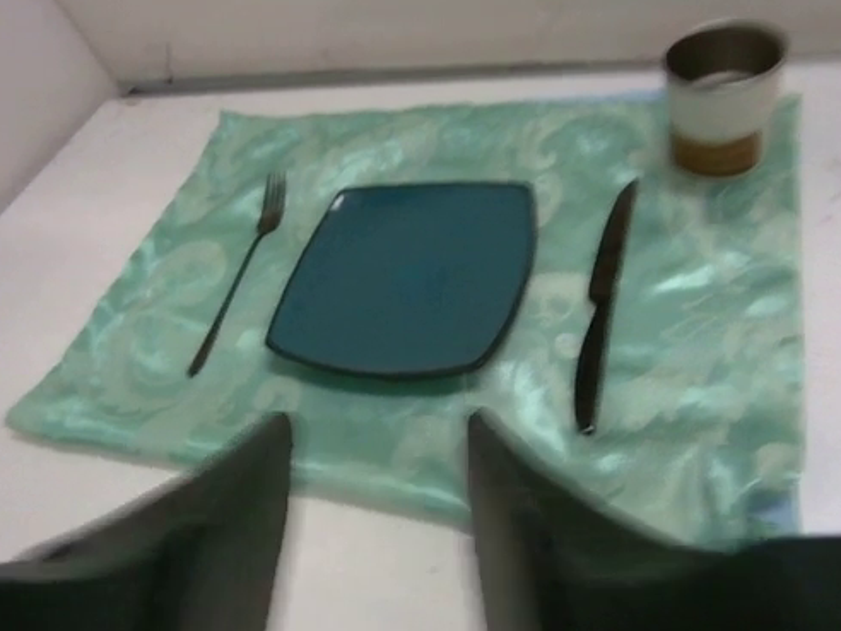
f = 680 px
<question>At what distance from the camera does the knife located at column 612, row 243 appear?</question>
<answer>46.7 cm</answer>
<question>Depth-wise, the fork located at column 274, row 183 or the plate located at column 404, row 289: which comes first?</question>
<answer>the plate</answer>
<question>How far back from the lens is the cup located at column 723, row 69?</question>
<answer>46.2 cm</answer>
